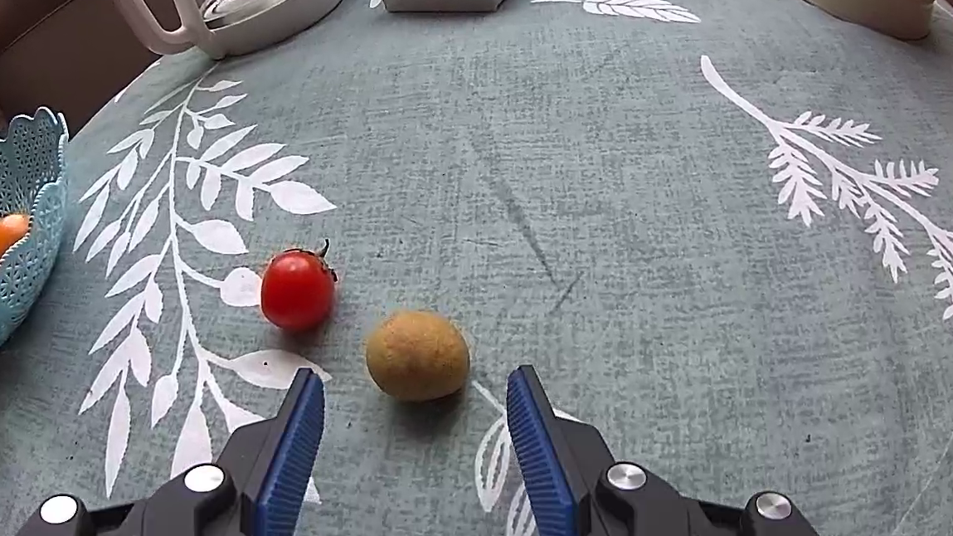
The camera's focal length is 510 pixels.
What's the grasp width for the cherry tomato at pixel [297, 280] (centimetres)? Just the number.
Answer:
2.6
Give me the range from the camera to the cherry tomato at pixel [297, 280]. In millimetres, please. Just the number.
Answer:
169
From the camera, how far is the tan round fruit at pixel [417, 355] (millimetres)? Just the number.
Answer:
136
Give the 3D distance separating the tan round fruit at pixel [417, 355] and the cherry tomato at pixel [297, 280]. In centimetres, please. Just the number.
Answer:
5.5
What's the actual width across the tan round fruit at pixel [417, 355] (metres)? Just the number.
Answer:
0.029
